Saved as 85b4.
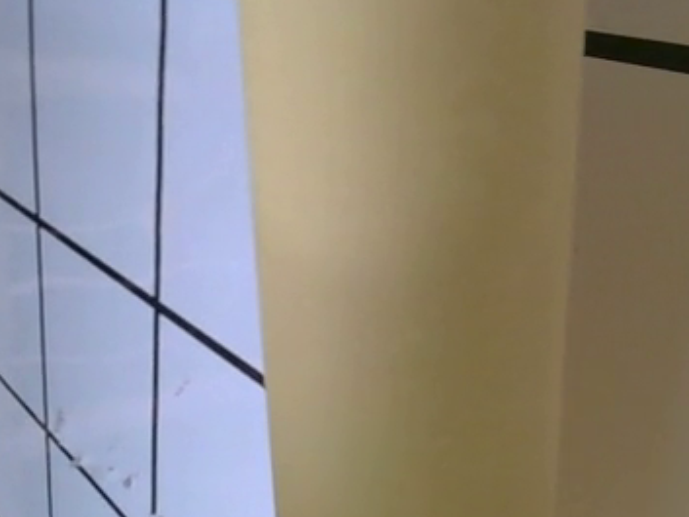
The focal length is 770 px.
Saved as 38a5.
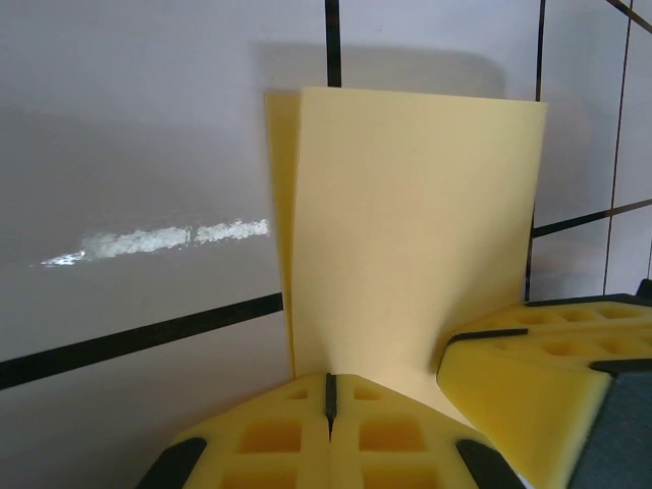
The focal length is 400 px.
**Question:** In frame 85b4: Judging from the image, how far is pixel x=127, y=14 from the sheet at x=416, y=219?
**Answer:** They're about 8.8 inches apart.

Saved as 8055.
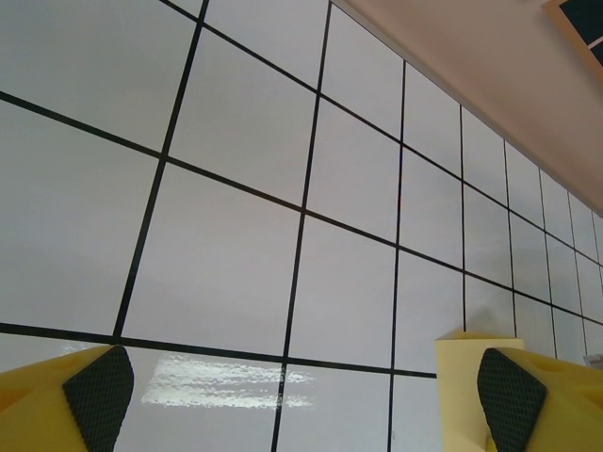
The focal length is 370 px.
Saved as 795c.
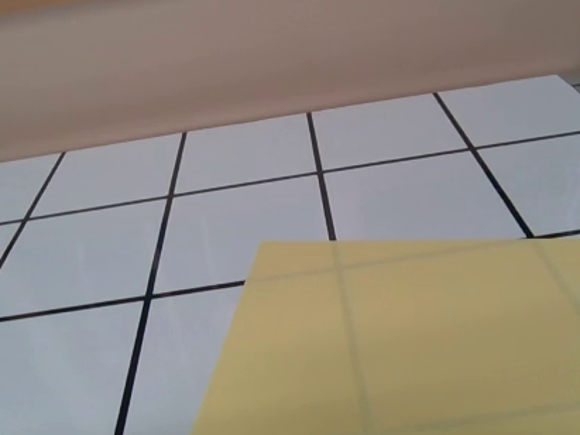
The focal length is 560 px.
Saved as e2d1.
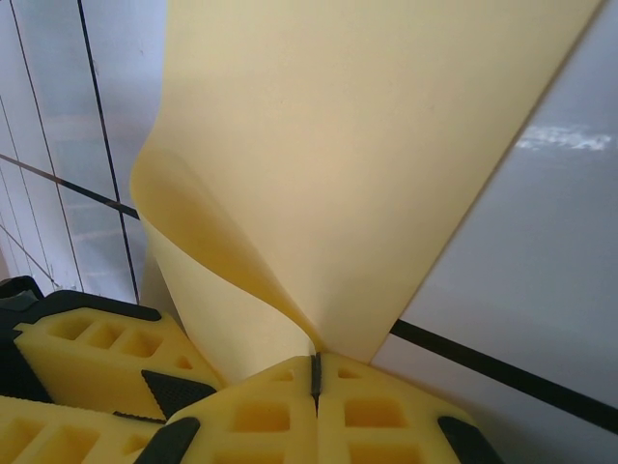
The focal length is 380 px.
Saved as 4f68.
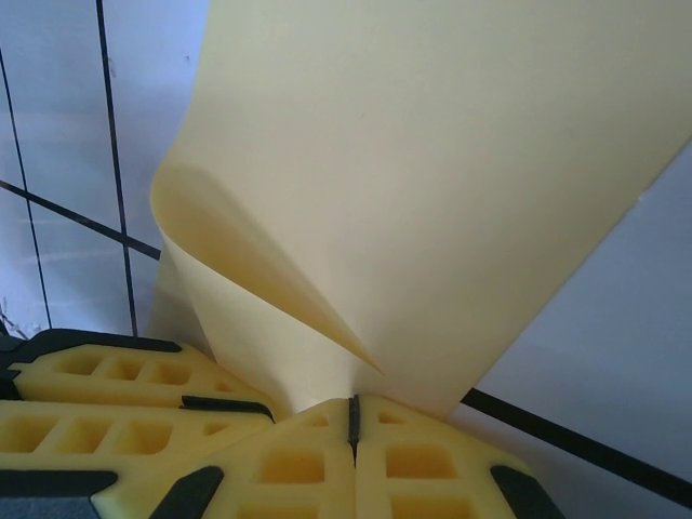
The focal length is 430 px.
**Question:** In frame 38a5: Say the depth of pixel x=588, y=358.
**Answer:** Roughly 3.7 inches from the viewpoint.

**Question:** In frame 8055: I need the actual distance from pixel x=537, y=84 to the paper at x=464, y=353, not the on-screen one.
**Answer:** About 12.9 inches.

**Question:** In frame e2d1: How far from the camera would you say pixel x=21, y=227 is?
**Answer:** Roughly 14.7 inches from the viewpoint.

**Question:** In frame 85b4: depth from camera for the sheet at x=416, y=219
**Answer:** Around 1.8 inches.

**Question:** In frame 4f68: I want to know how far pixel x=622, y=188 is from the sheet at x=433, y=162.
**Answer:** Approximately 1.1 inches.

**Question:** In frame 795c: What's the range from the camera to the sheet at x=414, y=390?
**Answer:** I'd estimate 8.6 inches.

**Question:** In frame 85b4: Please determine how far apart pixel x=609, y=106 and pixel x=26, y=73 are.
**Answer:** The distance is about 10.1 inches.

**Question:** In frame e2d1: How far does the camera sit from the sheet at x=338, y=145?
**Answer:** I'd say 2.9 inches.

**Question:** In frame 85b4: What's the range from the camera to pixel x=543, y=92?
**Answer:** That's 1.8 inches.

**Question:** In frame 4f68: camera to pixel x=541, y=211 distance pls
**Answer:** Roughly 2.5 inches from the viewpoint.

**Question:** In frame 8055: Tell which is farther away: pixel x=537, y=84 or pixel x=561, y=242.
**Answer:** Pixel x=561, y=242 is deeper.

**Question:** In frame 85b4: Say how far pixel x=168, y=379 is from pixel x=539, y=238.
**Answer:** 8.9 inches or so.

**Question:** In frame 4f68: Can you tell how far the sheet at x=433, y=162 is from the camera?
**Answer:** The depth is 2.8 inches.

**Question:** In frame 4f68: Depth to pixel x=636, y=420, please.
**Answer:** It's 2.4 inches away.

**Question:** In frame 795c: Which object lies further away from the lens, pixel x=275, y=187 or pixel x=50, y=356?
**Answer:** The farther one is pixel x=275, y=187.

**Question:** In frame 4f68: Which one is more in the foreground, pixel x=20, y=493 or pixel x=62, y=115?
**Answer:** The nearer one is pixel x=20, y=493.

